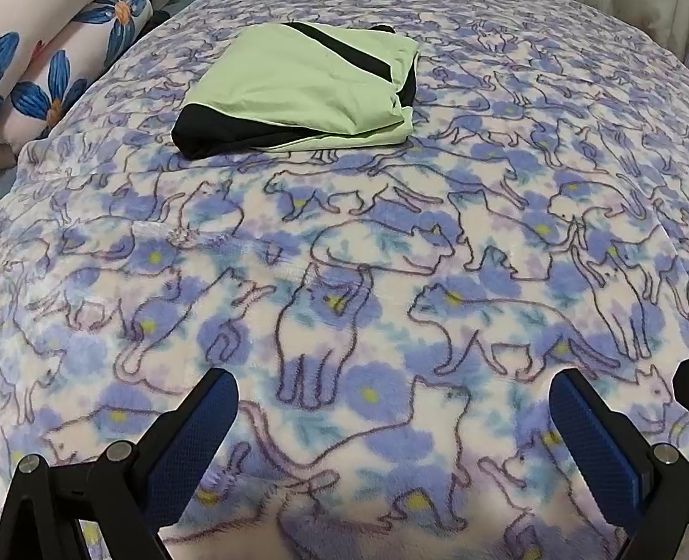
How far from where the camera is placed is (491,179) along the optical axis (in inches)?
13.62

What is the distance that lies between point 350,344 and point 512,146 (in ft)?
0.989

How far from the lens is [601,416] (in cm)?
7.5

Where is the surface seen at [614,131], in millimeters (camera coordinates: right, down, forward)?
(382, -213, 406)

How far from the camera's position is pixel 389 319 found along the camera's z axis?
25.9cm

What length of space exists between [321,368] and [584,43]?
0.877 meters

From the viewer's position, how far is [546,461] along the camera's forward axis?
0.609 ft

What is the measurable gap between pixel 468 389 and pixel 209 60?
64.6 cm

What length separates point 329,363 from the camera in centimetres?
24.1

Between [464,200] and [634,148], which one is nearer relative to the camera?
[464,200]

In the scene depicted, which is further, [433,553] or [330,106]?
[330,106]

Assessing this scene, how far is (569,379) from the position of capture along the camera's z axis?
9.4 cm

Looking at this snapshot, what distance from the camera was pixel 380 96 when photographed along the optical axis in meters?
0.366

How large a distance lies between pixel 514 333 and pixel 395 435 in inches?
4.42

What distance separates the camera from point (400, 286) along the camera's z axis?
10.85 inches

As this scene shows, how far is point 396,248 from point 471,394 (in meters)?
0.132

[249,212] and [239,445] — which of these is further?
[249,212]

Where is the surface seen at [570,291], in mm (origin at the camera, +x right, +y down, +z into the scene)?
(181, 11, 265)

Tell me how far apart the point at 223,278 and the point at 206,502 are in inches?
6.65

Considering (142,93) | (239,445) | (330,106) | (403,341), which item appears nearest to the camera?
(239,445)

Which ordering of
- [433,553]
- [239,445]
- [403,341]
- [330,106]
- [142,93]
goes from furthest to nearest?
[142,93] → [330,106] → [403,341] → [239,445] → [433,553]

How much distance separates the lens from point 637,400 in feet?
0.652

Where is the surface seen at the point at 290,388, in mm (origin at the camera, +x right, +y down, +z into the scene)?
(-35, 69, 231)
